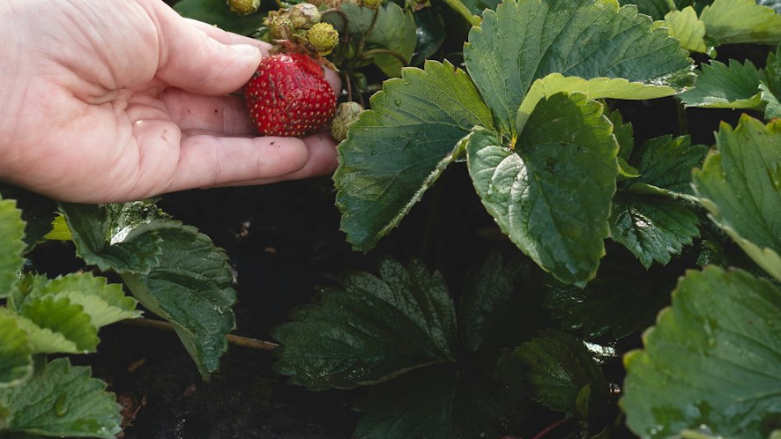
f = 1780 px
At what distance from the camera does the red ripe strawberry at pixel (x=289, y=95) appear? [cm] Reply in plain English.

The range from the camera to the red ripe strawberry at pixel (x=289, y=95) is 55.2 cm.

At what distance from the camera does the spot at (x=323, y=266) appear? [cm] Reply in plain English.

The range from the camera to the spot at (x=323, y=266) is 59.7 cm.

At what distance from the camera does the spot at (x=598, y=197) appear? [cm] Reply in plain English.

The range from the camera to the spot at (x=598, y=197) is 50.1 cm.

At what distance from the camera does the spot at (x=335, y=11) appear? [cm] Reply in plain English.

The range from the camera to the spot at (x=335, y=11) is 55.9 cm.

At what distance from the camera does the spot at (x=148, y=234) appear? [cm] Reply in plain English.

The range from the camera to the spot at (x=148, y=234) is 54.3 cm.

